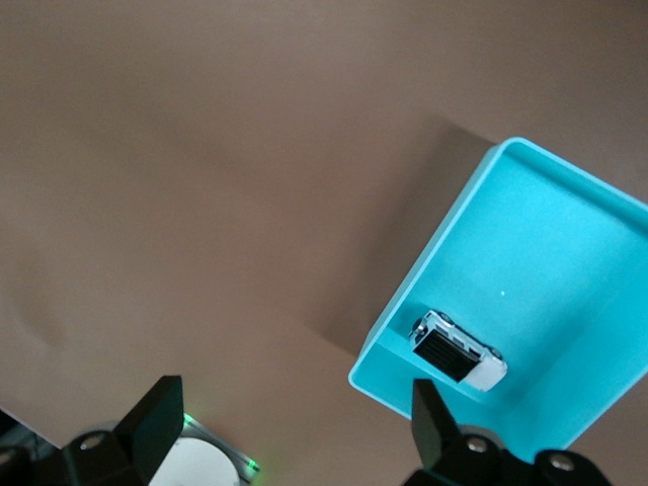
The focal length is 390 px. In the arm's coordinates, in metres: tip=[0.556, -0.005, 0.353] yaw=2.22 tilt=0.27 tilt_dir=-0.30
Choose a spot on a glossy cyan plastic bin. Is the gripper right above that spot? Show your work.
Glossy cyan plastic bin: pixel (534, 260)
Going straight down, the gripper lands at: (377, 217)
Gap right in the image ≈ 0.191 m
Gap up in the image ≈ -0.046 m
Image right, in the arm's axes = (cos(yaw), sin(yaw)) = (cos(2.22), sin(2.22)) = (-0.605, 0.797)
Image up, in the arm's axes = (-sin(yaw), cos(yaw)) = (-0.797, -0.605)
Move = gap right × image right + gap up × image up = 0.191 × (-0.605, 0.797) + (-0.046) × (-0.797, -0.605) = (-0.079, 0.180) m
Target = tip + move = (0.556, -0.005) + (-0.079, 0.180) = (0.477, 0.175) m
Length of the move = √((-0.079)² + 0.180²) = 0.197 m
Lined up (within 0.02 m)? 0.197 ≥ 0.02, so no
